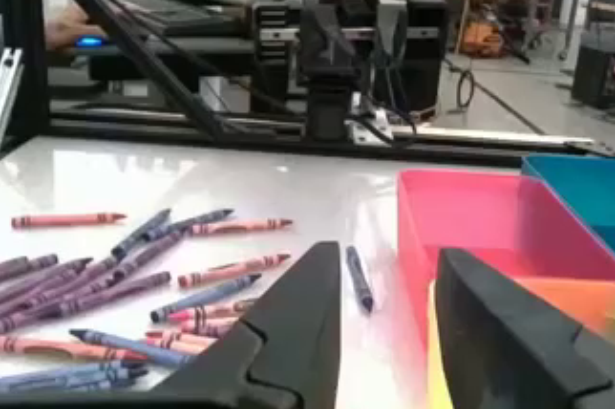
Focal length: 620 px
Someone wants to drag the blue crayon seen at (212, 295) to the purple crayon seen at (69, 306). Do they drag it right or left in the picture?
left
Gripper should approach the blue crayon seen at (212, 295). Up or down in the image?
down
